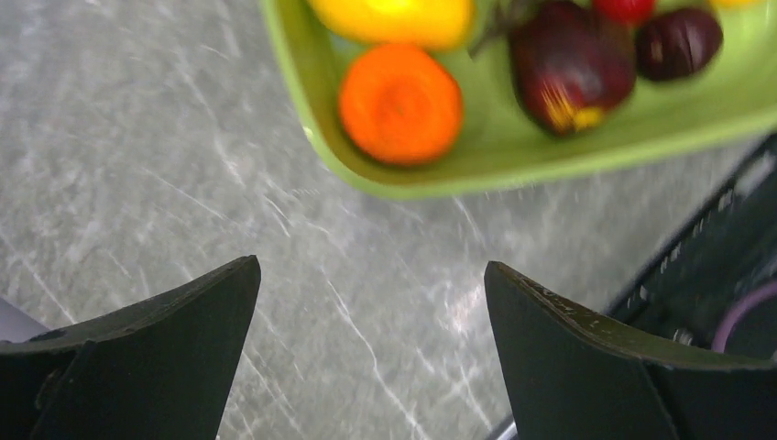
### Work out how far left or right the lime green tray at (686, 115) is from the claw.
Right: 204 mm.

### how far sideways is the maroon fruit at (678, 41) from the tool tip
Right: 189 mm.

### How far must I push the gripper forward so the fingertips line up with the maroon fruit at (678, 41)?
Roughly 167 mm.

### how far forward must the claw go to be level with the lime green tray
Roughly 141 mm.

